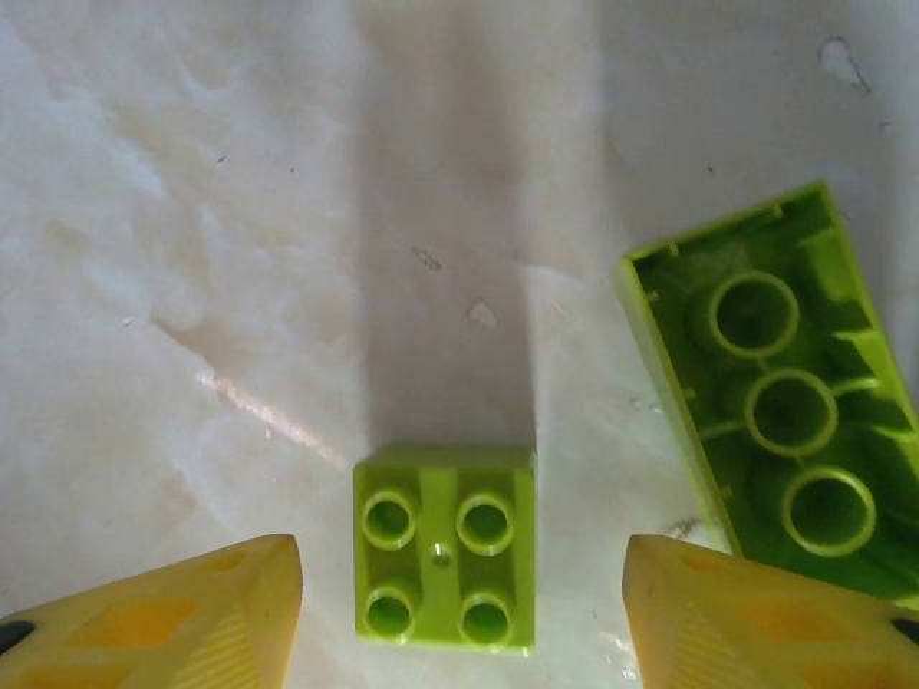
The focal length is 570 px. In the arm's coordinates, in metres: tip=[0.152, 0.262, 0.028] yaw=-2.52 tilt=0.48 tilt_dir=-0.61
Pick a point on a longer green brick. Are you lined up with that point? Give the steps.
Longer green brick: at (776, 395)
Going straight down, the gripper lands at: (463, 563)
Error right in the picture ≈ 0.051 m
Error up in the picture ≈ 0.028 m
Picture right, in the arm's axes = (cos(yaw), sin(yaw)) = (cos(-2.52), sin(-2.52)) = (-0.813, -0.582)
Picture up, in the arm's axes = (-sin(yaw), cos(yaw)) = (0.582, -0.813)
Move = error right × picture right + error up × picture up = 0.051 × (-0.813, -0.582) + 0.028 × (0.582, -0.813) = (-0.025, -0.052) m
Target = tip + move = (0.152, 0.262) + (-0.025, -0.052) = (0.127, 0.210) m
Length of the move = √((-0.025)² + (-0.052)²) = 0.058 m
Lined up (within 0.02 m)? 0.058 ≥ 0.02, so no
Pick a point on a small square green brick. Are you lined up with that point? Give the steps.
Small square green brick: at (444, 546)
Going straight down, the gripper lands at: (463, 563)
Error right in the picture ≈ -0.003 m
Error up in the picture ≈ 0.004 m
Picture right, in the arm's axes = (cos(yaw), sin(yaw)) = (cos(-2.52), sin(-2.52)) = (-0.813, -0.582)
Picture up, in the arm's axes = (-sin(yaw), cos(yaw)) = (0.582, -0.813)
Move = error right × picture right + error up × picture up = -0.003 × (-0.813, -0.582) + 0.004 × (0.582, -0.813) = (0.005, -0.002) m
Target = tip + move = (0.152, 0.262) + (0.005, -0.002) = (0.157, 0.260) m
Length of the move = √(0.005² + (-0.002)²) = 0.005 m
Lined up (within 0.02 m)? 0.005 < 0.02, so yes
